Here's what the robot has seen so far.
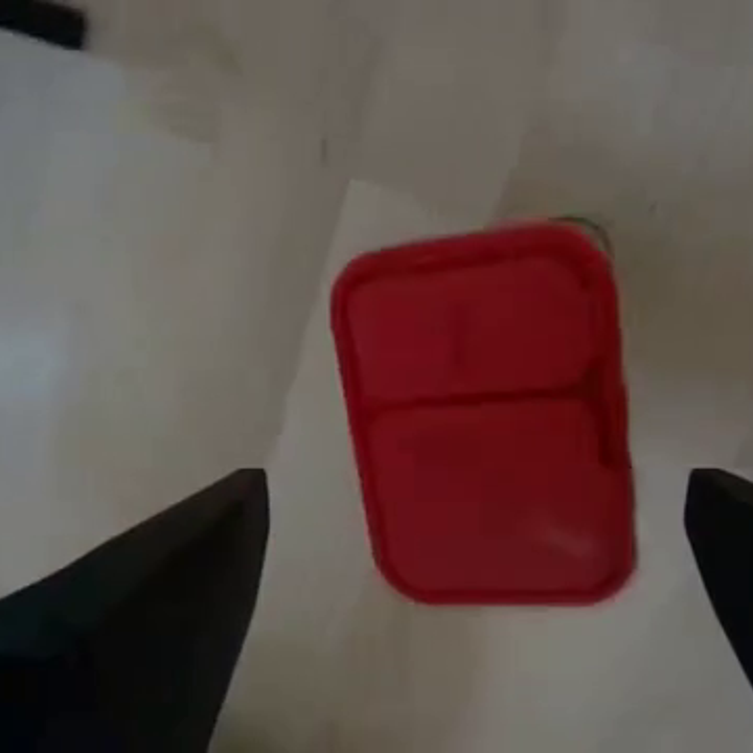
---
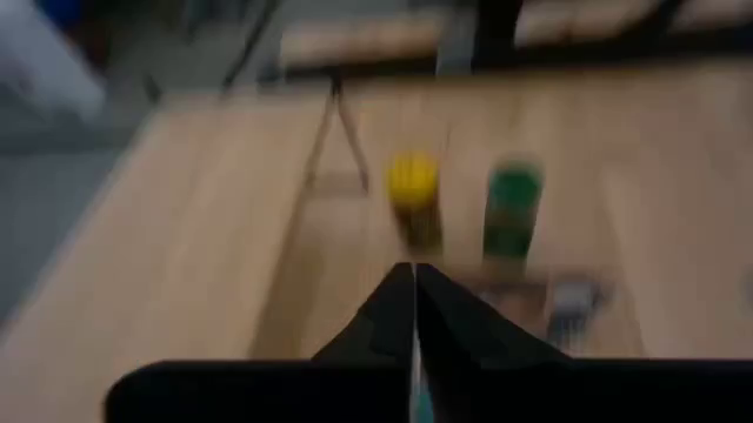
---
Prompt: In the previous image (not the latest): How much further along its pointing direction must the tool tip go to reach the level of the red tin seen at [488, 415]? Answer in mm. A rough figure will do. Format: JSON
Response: {"result_mm": 9}

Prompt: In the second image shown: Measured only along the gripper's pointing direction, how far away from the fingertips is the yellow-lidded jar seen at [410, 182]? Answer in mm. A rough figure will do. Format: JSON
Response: {"result_mm": 224}

